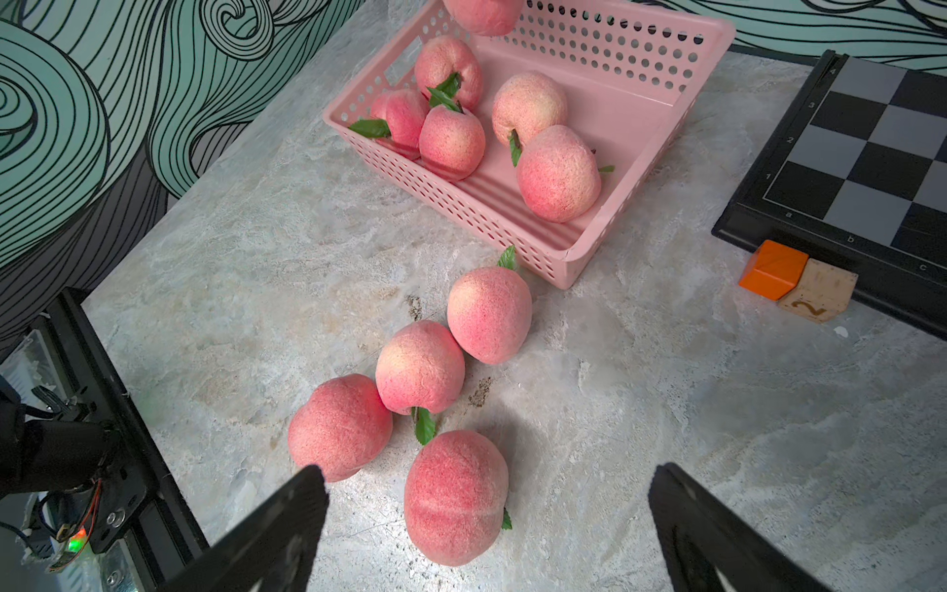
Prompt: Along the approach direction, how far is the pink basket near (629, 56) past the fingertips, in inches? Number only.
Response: 14.2

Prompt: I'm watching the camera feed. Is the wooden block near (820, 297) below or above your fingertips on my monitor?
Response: above

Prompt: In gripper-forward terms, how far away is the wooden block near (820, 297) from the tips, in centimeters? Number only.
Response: 15.2

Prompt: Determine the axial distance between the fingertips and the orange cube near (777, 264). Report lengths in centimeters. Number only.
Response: 17.6

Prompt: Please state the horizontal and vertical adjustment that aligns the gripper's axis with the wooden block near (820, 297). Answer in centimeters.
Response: 24.3 right, 2.1 down

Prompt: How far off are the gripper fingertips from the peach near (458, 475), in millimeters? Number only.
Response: 140

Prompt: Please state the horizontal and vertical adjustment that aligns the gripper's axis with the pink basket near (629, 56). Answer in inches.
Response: 6.1 right, 5.5 up

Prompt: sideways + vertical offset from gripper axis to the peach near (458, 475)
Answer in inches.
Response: 0.6 left, 4.4 down

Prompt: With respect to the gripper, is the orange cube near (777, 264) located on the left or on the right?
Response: right

